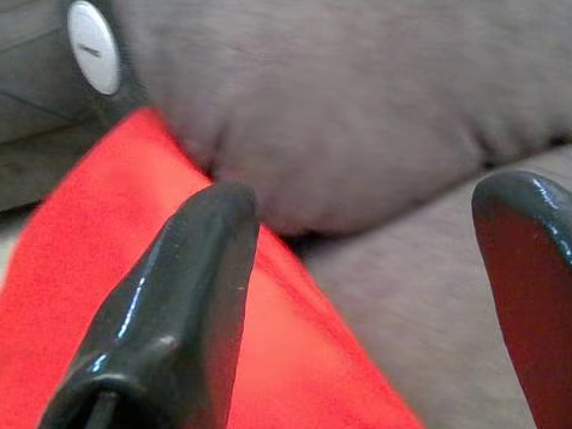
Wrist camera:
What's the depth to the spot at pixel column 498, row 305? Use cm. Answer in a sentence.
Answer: Seen from the camera, the spot at pixel column 498, row 305 lies at a depth of 9.2 cm.
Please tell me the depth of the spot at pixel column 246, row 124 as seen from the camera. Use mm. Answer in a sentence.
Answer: Seen from the camera, the spot at pixel column 246, row 124 lies at a depth of 230 mm.
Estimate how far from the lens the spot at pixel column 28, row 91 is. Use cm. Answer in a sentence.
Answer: The spot at pixel column 28, row 91 is at a depth of 72.1 cm.
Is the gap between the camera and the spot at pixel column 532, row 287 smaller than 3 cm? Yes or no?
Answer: no
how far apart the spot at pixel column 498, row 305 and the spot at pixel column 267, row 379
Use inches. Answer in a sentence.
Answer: The real-world distance between the spot at pixel column 498, row 305 and the spot at pixel column 267, row 379 is approximately 3.5 in.
